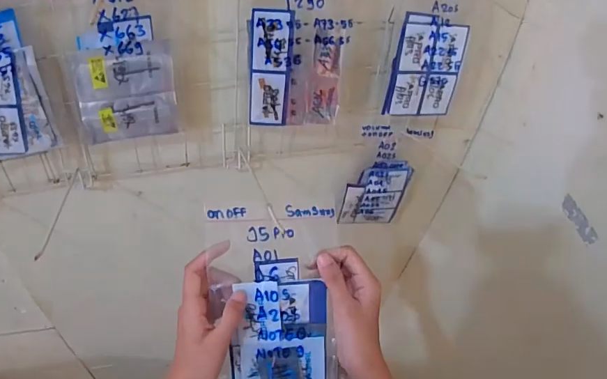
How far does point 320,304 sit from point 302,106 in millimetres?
217

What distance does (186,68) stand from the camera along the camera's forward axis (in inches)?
16.94

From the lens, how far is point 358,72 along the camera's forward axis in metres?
0.51

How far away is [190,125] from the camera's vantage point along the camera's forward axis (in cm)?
48.9

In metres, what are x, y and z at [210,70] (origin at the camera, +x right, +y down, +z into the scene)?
(-0.098, -0.128, 0.440)

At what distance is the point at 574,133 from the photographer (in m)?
0.47

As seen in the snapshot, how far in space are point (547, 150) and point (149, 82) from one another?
1.669 ft

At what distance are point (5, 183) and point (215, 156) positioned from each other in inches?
10.96

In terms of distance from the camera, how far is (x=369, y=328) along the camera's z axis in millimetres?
371

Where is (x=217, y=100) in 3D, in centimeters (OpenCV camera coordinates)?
(-9.6, -10.1, 47.2)

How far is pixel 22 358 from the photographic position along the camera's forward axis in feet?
2.52

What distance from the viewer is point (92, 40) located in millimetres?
345

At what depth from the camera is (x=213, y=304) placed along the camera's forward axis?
38.6 cm

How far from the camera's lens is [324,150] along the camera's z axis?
58.1 cm

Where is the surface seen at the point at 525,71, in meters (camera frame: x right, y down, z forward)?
(0.315, -0.160, 0.525)

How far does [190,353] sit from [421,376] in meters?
0.71
